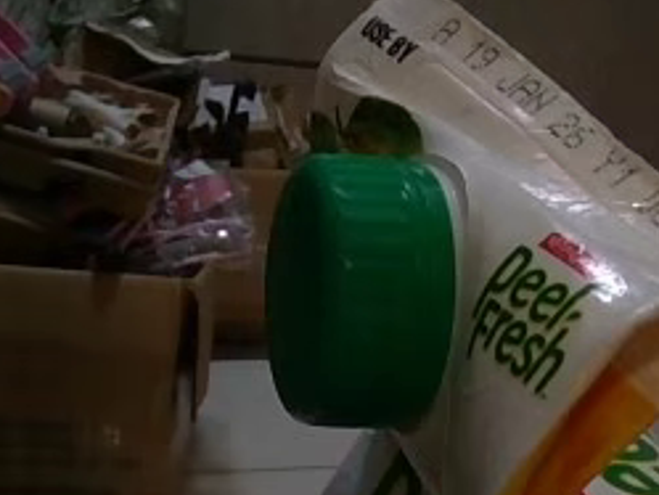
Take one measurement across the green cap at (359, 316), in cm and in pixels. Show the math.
Physical size: about 2.7 cm
Edge pixels: (359, 157), (359, 424)
Size in pixels = 424 - 157 = 267 px
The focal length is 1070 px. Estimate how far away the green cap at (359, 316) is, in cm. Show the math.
Distance = focal length * physical size / size in pixels = 1070 * 2.7 / 267 = 10.8 cm
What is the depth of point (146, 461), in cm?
117.2
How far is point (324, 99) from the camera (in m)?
0.14
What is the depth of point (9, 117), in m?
1.07
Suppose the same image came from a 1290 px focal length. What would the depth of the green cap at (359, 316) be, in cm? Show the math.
Distance = focal length * physical size / size in pixels = 1290 * 2.7 / 267 = 13.0 cm
